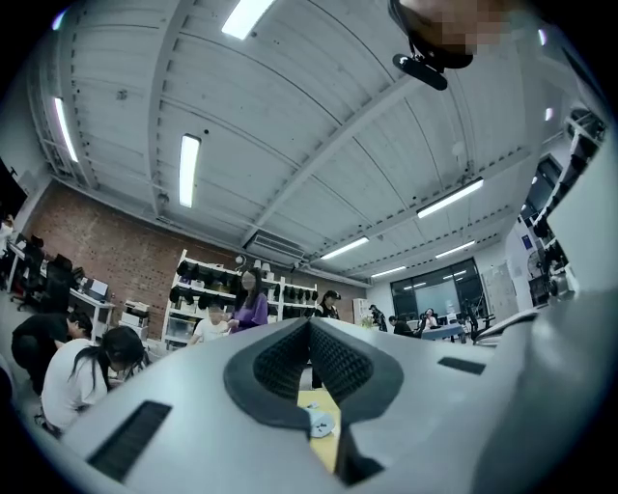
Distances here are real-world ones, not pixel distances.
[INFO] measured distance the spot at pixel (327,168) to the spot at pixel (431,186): 180 centimeters
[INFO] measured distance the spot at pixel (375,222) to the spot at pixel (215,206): 319 centimeters
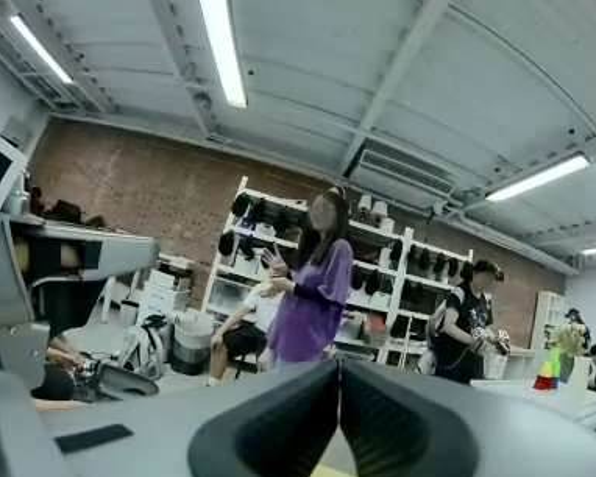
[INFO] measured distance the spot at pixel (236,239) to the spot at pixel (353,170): 170 centimeters
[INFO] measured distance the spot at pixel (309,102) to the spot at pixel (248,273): 195 centimeters
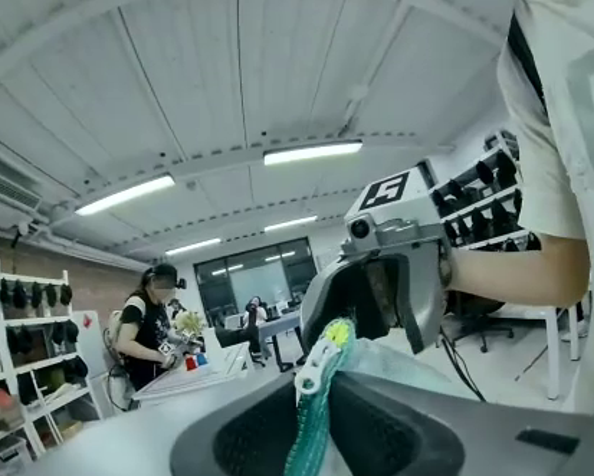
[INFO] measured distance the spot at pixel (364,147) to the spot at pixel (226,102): 198 centimeters
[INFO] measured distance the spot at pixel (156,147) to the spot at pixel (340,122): 218 centimeters
